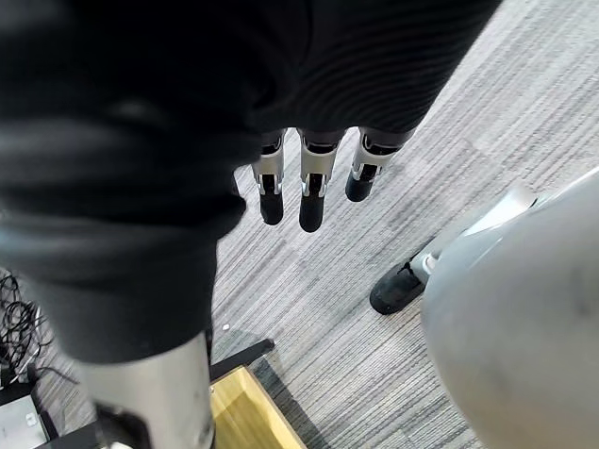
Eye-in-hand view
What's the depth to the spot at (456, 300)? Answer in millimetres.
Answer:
129 millimetres
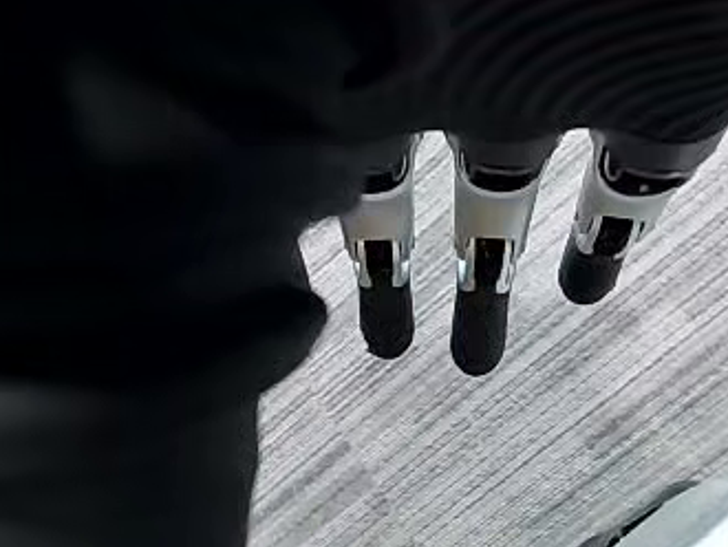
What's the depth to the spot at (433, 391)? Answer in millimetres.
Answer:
549 millimetres
